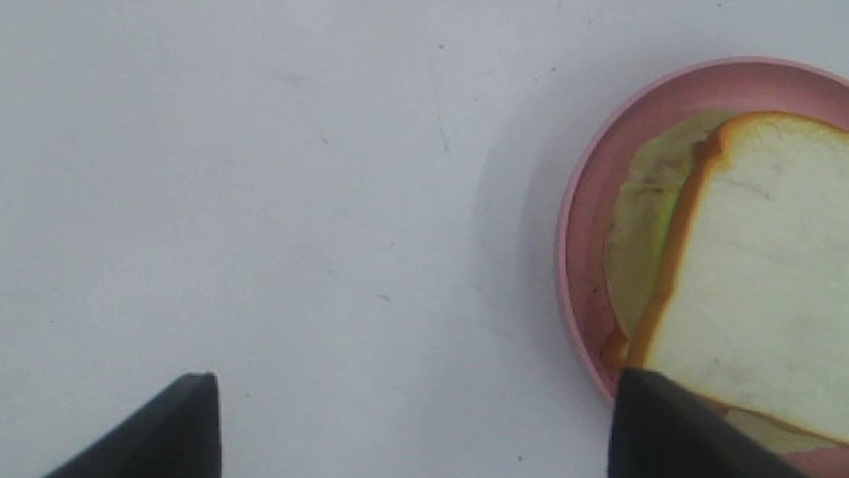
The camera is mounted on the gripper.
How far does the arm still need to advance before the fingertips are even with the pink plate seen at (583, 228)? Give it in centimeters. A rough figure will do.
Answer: Along the gripper's pointing direction, the pink plate seen at (583, 228) lies ahead of the fingertips by 22 cm.
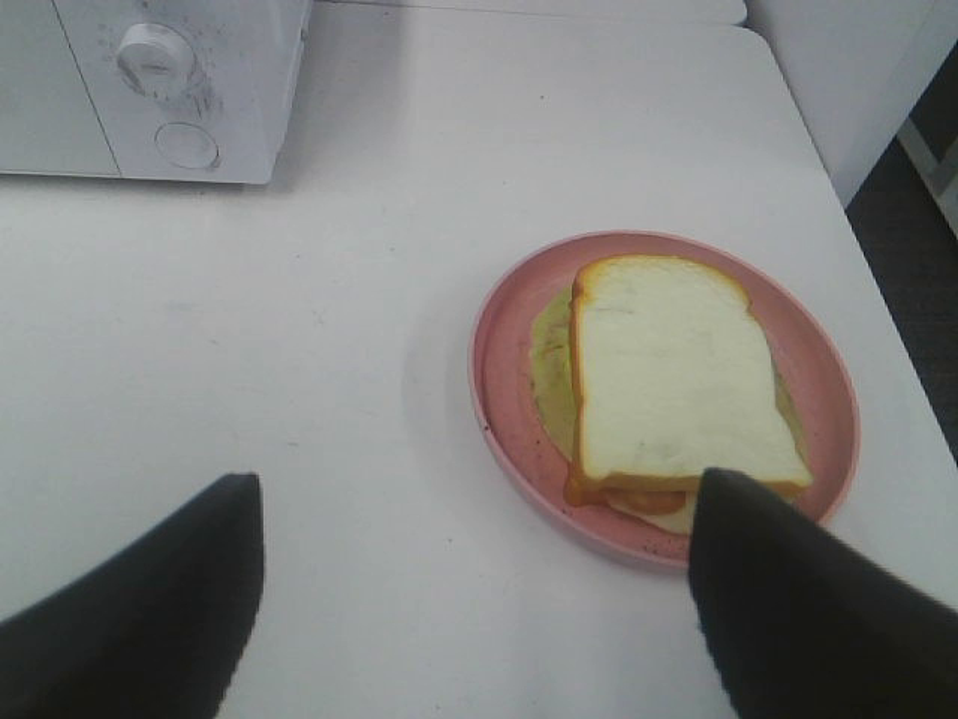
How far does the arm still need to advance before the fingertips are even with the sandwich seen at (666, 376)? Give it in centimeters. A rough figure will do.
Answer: Along the gripper's pointing direction, the sandwich seen at (666, 376) lies ahead of the fingertips by 24 cm.
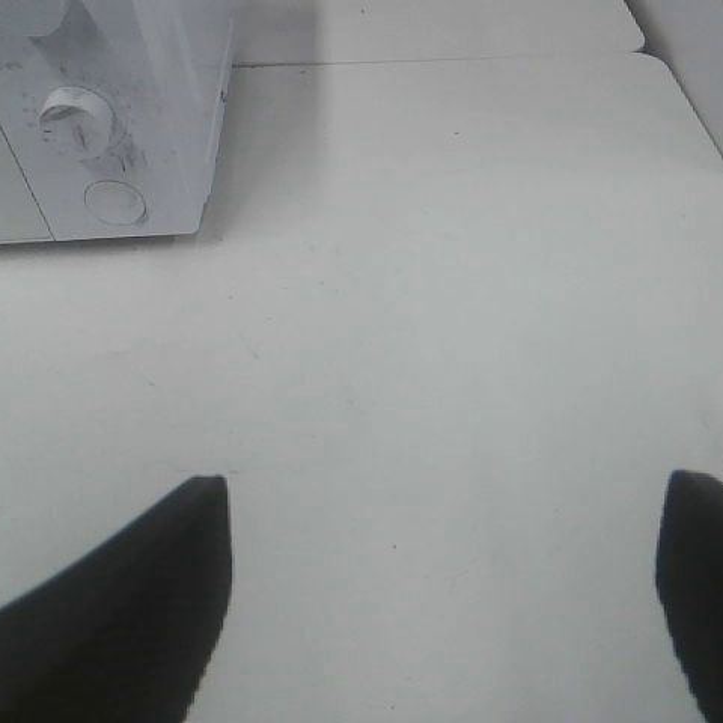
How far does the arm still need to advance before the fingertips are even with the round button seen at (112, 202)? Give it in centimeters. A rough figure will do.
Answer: Along the gripper's pointing direction, the round button seen at (112, 202) lies ahead of the fingertips by 38 cm.
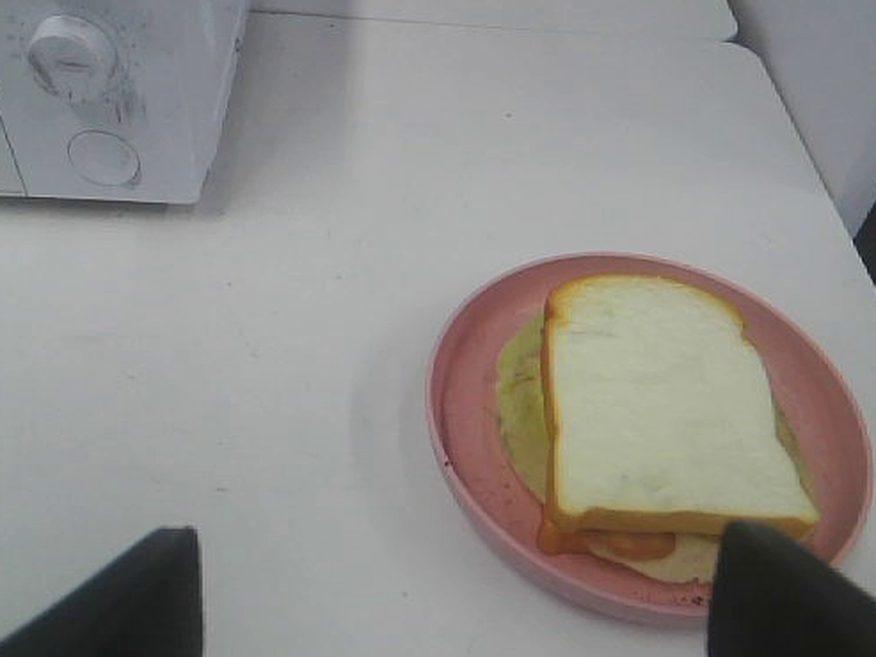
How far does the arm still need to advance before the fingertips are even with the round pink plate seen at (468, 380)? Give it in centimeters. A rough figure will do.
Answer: Along the gripper's pointing direction, the round pink plate seen at (468, 380) lies ahead of the fingertips by 31 cm.
